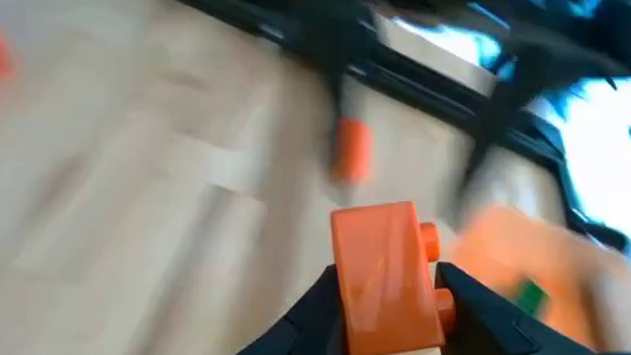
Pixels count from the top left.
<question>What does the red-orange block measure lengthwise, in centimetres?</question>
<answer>3.3 cm</answer>
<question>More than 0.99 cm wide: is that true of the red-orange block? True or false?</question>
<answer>true</answer>
